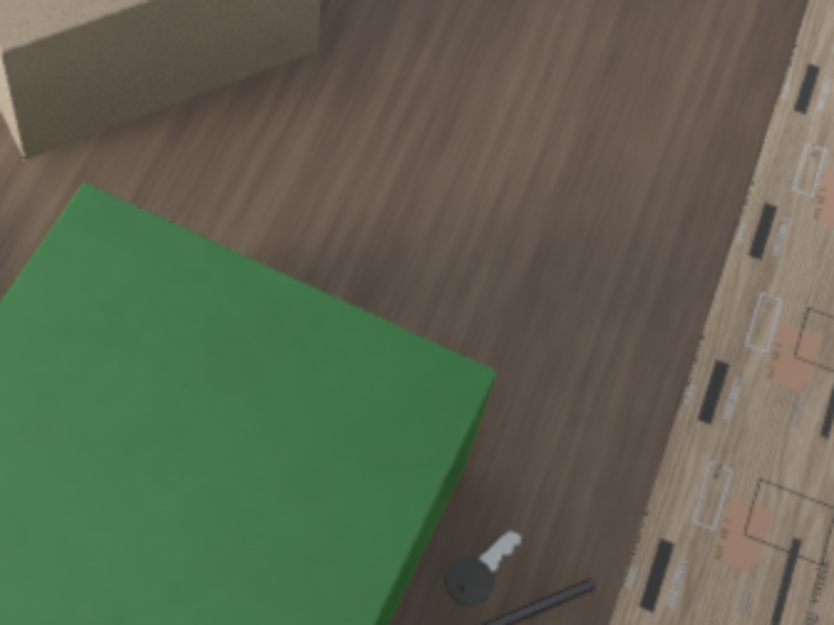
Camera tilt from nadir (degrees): 28 degrees
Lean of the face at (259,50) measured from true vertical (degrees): 0 degrees
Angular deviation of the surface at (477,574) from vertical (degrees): 89 degrees
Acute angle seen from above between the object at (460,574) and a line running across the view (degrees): 45 degrees
